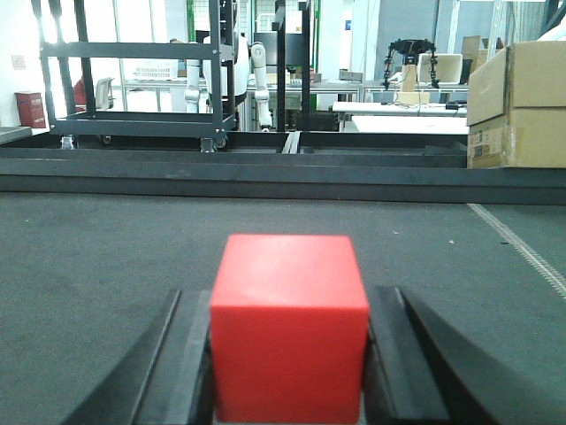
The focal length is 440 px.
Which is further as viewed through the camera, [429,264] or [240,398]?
[429,264]

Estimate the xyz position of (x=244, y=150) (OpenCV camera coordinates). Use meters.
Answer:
(-0.158, -0.189, 1.756)

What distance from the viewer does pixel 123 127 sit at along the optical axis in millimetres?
1621

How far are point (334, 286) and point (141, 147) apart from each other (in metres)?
1.78

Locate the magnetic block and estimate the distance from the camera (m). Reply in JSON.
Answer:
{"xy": [288, 322], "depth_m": 0.087}

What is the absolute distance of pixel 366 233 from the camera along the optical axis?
793mm

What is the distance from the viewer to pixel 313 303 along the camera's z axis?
0.09 m

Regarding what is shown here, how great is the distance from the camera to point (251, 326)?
0.09 metres

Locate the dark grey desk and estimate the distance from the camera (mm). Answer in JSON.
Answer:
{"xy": [106, 257], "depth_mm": 699}

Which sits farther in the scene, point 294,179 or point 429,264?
point 294,179

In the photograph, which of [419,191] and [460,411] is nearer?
[460,411]

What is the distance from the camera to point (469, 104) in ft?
3.63

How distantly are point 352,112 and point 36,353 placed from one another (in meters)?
2.24

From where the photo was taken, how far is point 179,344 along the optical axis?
0.299 ft

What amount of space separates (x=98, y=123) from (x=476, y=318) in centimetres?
147.4

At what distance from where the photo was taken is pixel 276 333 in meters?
0.09

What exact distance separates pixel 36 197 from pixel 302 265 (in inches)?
40.51

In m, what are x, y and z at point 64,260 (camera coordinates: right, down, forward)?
(-0.344, 0.100, 0.688)

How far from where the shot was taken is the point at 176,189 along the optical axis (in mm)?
981
